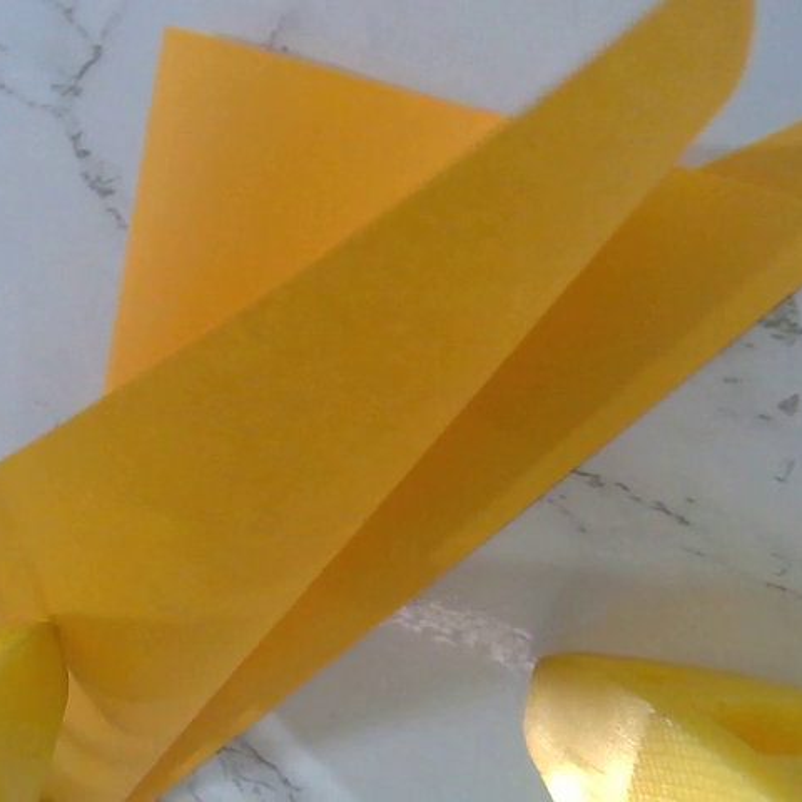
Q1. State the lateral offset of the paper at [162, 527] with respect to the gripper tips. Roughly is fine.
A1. left by 2 cm

